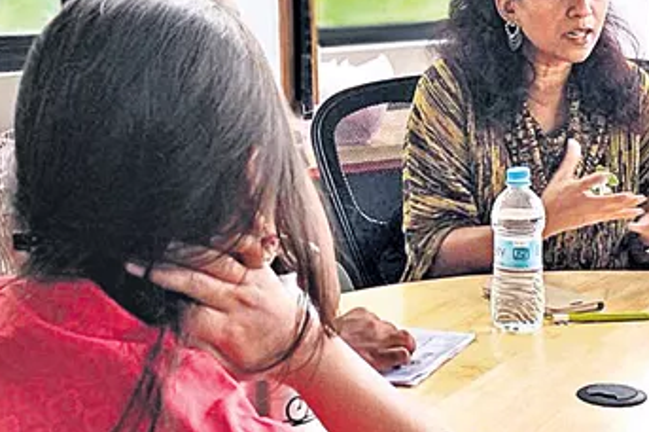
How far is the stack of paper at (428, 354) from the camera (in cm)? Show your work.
Edges: (396, 386), (466, 331)
Actual span ≈ 11.7 cm
Apparent span = √((466 − 396)² + (386 − 331)²) = 89 px
Focal length ≈ 1270 px
Depth = focal length × actual span ÷ apparent span = 1270 × 11.7 ÷ 89 = 167.0 cm
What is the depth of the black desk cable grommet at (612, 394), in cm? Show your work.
Edges: (575, 394), (647, 396)
Actual span ≈ 8.5 cm
Apparent span = √((647 − 575)² + (396 − 394)²) = 72 px
Depth = focal length × actual span ÷ apparent span = 1270 × 8.5 ÷ 72 = 149.9 cm
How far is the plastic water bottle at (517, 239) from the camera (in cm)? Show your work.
Edges: (517, 166), (517, 332)
Actual span ≈ 23.8 cm
Apparent span = 332 − 166 = 166 px
Depth = focal length × actual span ÷ apparent span = 1270 × 23.8 ÷ 166 = 182.1 cm
